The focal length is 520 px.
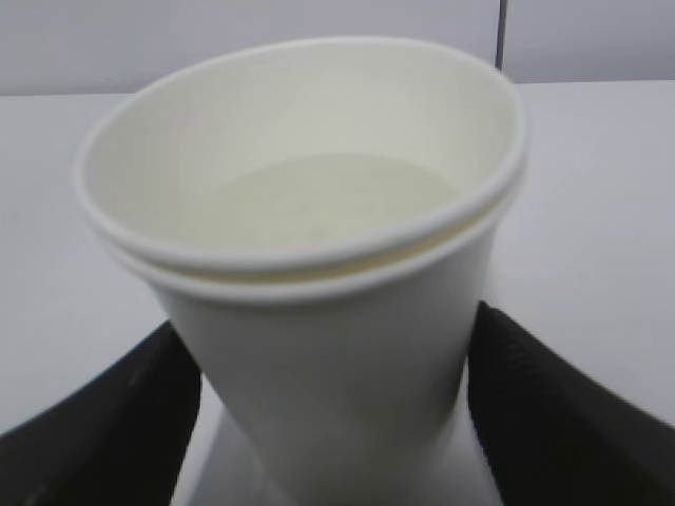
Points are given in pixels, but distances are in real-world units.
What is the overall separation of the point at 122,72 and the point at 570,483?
363 millimetres

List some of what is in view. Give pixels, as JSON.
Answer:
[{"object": "cup", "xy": [316, 347]}]

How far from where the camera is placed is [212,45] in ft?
1.088

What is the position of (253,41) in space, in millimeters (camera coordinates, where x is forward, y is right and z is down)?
(325, -54, -120)

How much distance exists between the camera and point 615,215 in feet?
0.644

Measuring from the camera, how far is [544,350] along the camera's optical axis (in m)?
0.098

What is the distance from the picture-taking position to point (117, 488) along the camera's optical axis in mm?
77

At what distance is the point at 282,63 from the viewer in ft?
0.386

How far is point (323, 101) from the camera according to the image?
0.122 metres

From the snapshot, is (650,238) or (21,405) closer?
(21,405)

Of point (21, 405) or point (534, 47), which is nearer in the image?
point (21, 405)

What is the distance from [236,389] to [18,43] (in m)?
0.366

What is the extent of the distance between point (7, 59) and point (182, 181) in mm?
342

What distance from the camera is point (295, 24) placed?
0.314m

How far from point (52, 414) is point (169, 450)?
2.8cm

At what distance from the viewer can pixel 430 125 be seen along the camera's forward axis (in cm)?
11.6

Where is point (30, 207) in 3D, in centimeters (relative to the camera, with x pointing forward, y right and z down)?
(24.7, -14.6, -1.3)

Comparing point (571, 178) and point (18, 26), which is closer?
point (571, 178)
